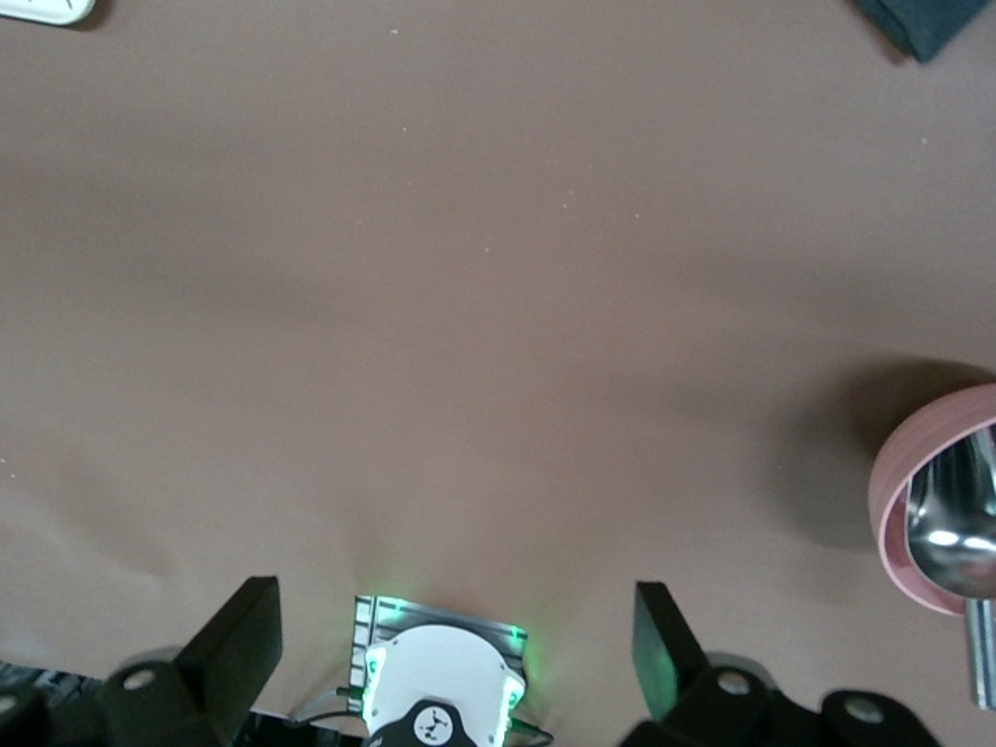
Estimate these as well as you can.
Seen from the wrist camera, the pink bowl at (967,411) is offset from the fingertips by three hundred thirty-three millimetres to the right.
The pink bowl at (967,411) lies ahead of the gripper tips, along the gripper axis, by two hundred forty-six millimetres.
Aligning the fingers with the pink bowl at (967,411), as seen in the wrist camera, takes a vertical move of six millimetres up.
